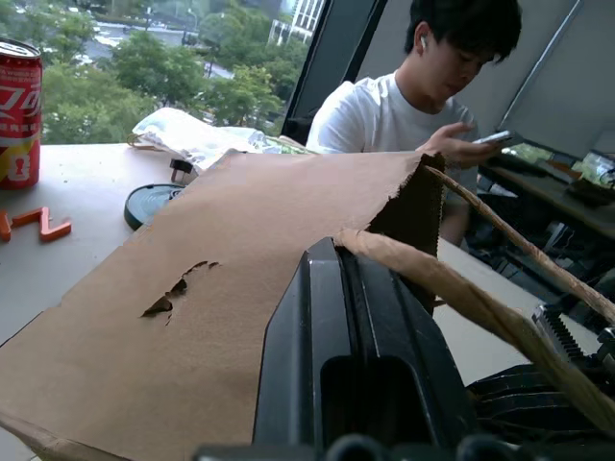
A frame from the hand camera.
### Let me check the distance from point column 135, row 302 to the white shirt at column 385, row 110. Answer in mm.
About 820 mm

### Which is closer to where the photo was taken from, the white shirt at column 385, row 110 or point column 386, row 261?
Point column 386, row 261

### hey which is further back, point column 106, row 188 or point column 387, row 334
Point column 106, row 188

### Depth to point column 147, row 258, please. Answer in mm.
About 140 mm

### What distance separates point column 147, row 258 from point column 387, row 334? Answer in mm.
About 106 mm

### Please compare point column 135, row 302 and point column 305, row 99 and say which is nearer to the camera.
Point column 135, row 302

